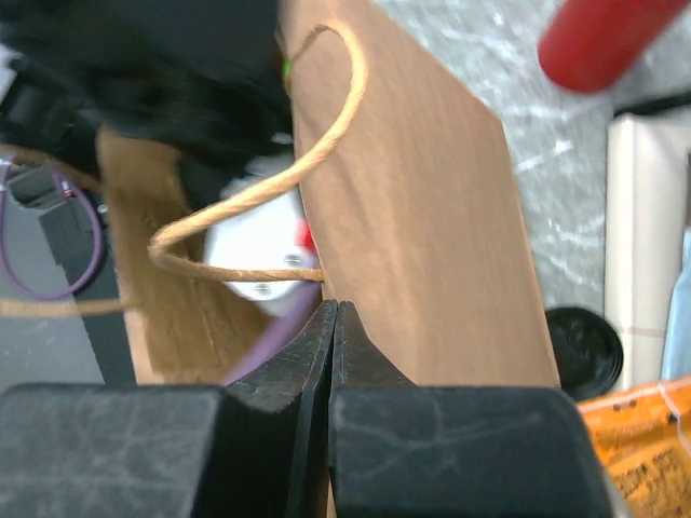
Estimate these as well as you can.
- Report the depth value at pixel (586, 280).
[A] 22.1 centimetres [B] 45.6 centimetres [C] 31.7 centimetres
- [B] 45.6 centimetres
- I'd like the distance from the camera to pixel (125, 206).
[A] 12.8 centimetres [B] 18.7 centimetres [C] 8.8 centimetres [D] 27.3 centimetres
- [B] 18.7 centimetres
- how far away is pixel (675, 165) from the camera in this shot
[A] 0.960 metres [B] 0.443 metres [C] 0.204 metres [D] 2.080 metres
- [B] 0.443 metres
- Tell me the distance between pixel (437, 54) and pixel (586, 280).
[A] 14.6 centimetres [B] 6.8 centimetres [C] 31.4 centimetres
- [C] 31.4 centimetres
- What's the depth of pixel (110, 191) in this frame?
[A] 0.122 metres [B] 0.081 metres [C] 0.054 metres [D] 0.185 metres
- [D] 0.185 metres
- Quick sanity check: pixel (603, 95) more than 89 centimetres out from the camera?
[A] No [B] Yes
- [A] No
